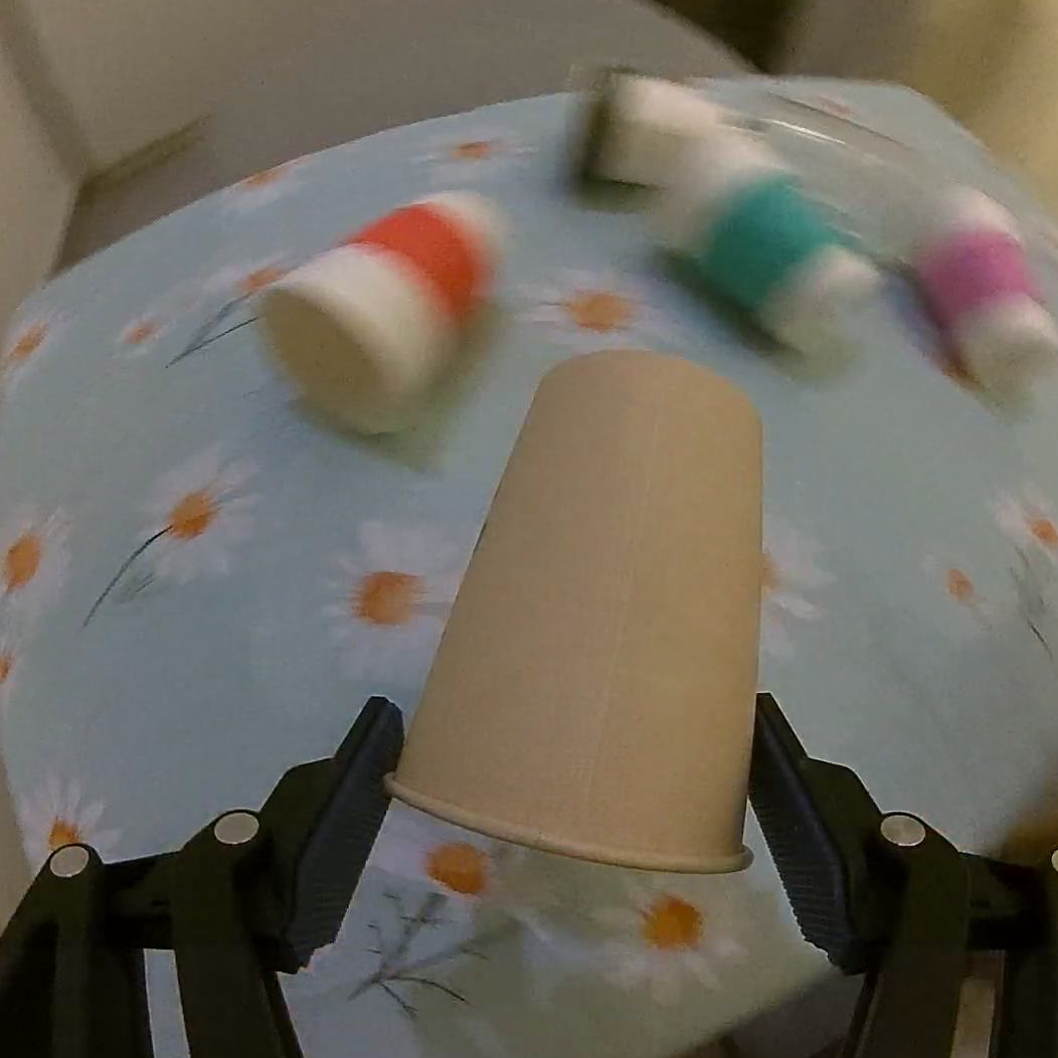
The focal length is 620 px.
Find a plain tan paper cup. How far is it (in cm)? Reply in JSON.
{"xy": [584, 710], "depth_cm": 8.4}
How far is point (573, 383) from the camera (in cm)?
11.7
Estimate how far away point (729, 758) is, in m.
0.09
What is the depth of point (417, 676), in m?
0.21
